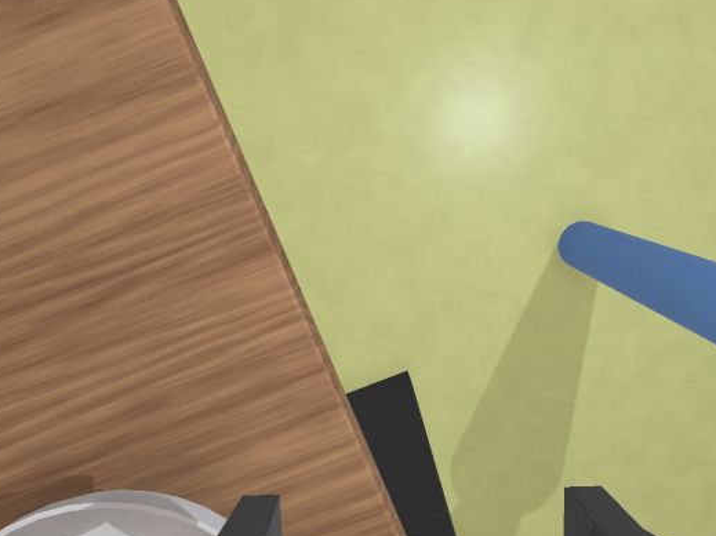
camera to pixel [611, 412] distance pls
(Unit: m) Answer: Pixel [611, 412] sits about 1.223 meters away.
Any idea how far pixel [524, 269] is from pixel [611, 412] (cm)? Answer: I get 35.7 centimeters.
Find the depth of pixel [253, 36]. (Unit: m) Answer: Its depth is about 1.068 meters.
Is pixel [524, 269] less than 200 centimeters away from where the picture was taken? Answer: Yep
